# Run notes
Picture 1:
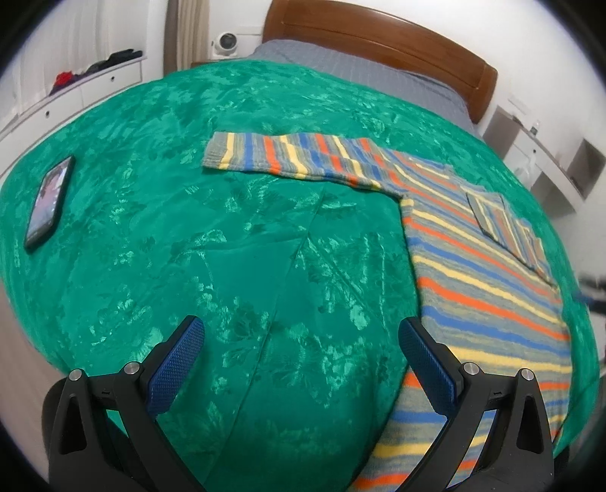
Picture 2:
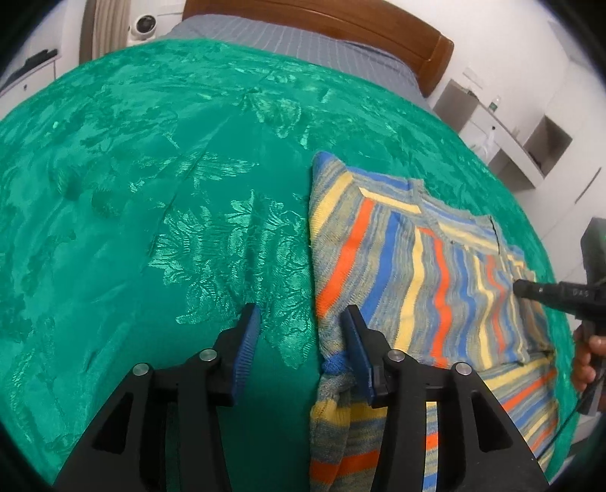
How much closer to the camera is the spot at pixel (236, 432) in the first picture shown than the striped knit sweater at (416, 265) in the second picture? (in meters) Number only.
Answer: 0.060
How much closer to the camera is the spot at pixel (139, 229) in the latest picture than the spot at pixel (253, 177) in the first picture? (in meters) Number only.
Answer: 0.120
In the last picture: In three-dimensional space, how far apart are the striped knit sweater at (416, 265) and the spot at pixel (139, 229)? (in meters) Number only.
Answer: 0.185
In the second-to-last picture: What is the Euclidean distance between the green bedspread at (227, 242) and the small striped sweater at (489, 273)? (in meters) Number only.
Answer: 0.279
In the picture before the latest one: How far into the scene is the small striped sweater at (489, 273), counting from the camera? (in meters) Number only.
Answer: 0.205
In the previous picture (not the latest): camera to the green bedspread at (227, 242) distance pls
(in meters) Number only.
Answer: 0.172
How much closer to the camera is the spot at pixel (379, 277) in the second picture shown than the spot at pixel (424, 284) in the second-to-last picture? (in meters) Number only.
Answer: 0.031
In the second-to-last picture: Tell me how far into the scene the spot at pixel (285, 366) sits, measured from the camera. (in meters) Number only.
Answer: 0.127
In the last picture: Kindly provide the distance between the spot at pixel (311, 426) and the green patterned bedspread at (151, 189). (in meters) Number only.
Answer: 0.159
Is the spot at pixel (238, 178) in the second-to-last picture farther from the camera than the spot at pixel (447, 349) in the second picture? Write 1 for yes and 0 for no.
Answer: 1
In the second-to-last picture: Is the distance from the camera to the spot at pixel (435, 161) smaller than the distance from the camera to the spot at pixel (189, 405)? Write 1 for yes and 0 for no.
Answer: 0
